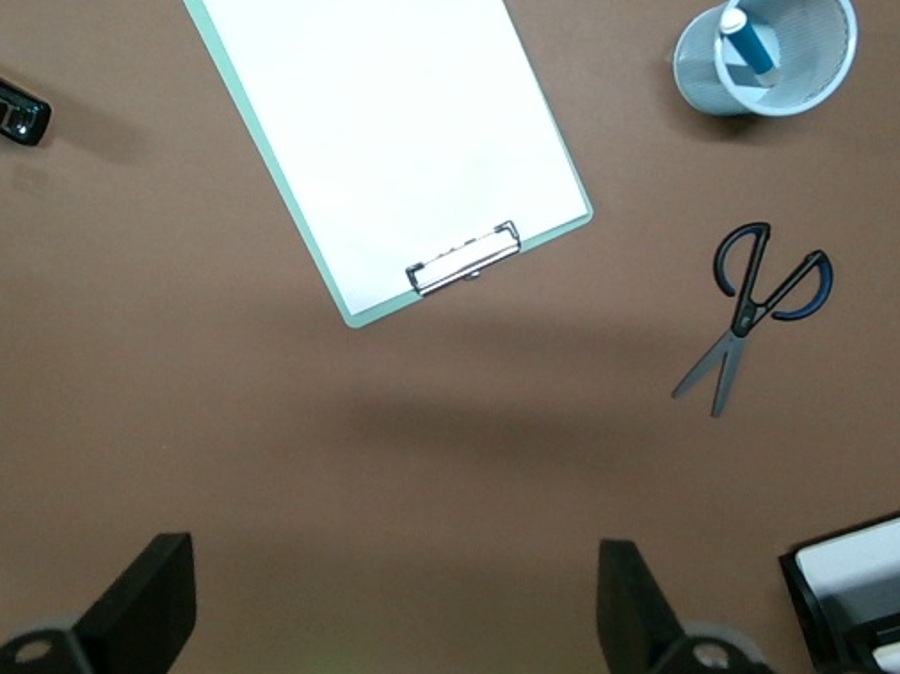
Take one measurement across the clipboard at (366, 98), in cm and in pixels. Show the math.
Actual span ≈ 22.0 cm
Opposite edges: (260, 149), (514, 29)
Span in pixels = sqrt((514 - 260)^2 + (149 - 29)^2) = 281 px
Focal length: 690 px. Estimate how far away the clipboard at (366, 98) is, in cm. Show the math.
Distance = focal length * actual span / span in pixels = 690 * 22.0 / 281 = 54.0 cm
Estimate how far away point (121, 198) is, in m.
0.560
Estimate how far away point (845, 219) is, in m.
0.545
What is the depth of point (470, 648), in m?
0.626
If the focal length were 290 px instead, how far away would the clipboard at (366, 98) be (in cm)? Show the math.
Distance = focal length * actual span / span in pixels = 290 * 22.0 / 281 = 22.7 cm
